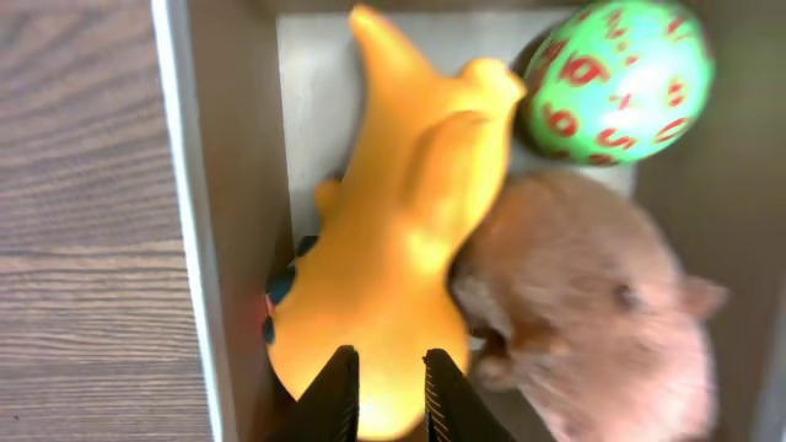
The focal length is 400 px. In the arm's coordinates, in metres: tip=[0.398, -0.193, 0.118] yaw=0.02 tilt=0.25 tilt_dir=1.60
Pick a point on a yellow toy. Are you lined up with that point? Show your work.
Yellow toy: at (366, 301)
Spot straight below the gripper: (392, 297)
Gap right in the image ≈ -0.009 m
Gap up in the image ≈ -0.002 m
Image right, in the arm's axes = (cos(yaw), sin(yaw)) = (cos(0.02), sin(0.02)) = (1.000, 0.020)
Image up, in the arm's axes = (-sin(yaw), cos(yaw)) = (-0.020, 1.000)
Move = gap right × image right + gap up × image up = -0.009 × (1.000, 0.020) + (-0.002) × (-0.020, 1.000) = (-0.009, -0.002) m
Goal = tip + move = (0.398, -0.193) + (-0.009, -0.002) = (0.389, -0.195) m
Length of the move = √((-0.009)² + (-0.002)²) = 0.009 m
Lined up (within 0.02 m)? 0.009 < 0.02, so yes
